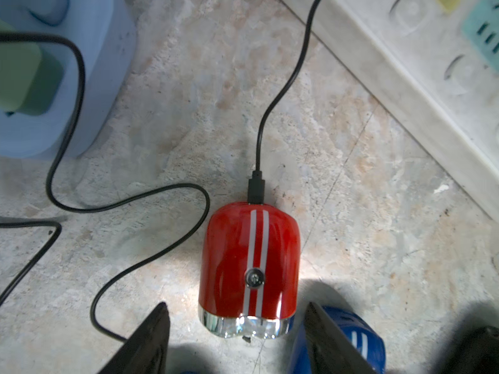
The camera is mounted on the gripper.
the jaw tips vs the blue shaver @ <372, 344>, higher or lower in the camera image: higher
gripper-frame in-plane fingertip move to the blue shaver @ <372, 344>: 8 centimetres right and 4 centimetres down
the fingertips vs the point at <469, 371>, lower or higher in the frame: higher
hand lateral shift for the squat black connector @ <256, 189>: 1 centimetre right
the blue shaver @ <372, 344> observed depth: 12 centimetres
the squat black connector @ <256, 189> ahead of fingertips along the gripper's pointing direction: 4 centimetres
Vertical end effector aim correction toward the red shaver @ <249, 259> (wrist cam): up
